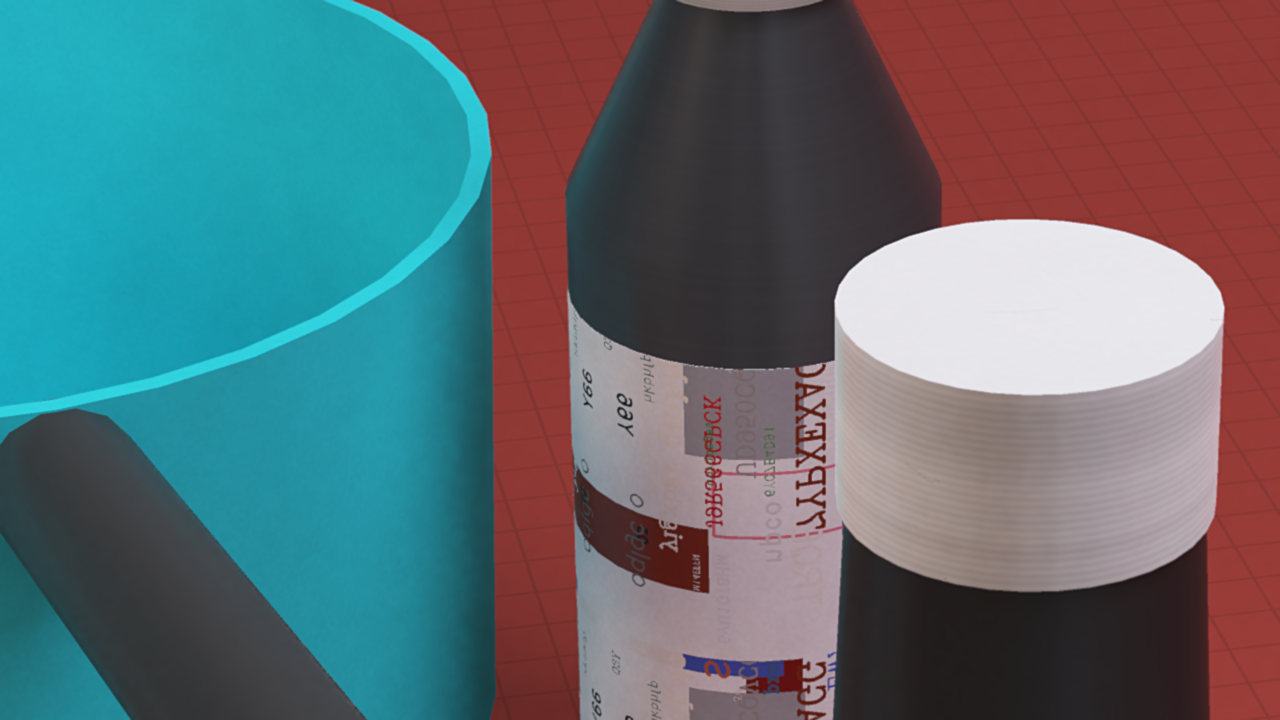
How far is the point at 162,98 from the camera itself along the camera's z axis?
2.623ft

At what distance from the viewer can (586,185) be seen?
67.2cm

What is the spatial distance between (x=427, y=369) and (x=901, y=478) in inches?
13.18

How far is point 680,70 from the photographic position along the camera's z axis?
25.92 inches

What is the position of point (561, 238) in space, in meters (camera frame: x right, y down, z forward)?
(-0.015, -0.023, 0.910)

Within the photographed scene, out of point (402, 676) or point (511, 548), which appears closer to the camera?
point (402, 676)

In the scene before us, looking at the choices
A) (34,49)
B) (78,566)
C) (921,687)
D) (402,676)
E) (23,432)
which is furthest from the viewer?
(34,49)

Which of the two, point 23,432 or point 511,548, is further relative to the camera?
point 511,548

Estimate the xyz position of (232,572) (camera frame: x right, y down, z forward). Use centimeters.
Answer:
(-5.0, 2.6, 58.6)

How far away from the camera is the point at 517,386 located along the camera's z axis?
0.857 metres

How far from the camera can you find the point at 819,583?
26.80 inches

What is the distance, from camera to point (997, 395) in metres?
0.358

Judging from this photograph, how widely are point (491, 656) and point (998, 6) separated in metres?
0.295

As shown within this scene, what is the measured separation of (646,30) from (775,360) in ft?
0.162

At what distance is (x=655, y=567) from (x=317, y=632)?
0.050m

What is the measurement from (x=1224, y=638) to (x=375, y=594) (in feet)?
0.503

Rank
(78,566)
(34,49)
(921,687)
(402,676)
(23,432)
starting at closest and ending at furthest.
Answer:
(921,687), (78,566), (23,432), (402,676), (34,49)

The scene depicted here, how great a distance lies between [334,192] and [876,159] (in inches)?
5.88

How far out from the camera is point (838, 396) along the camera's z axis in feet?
1.220

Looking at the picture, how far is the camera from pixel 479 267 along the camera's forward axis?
71.1 cm

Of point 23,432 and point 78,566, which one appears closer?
point 78,566

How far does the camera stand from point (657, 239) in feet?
2.165

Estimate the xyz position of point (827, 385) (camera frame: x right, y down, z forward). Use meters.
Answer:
(0.026, 0.004, 0.666)
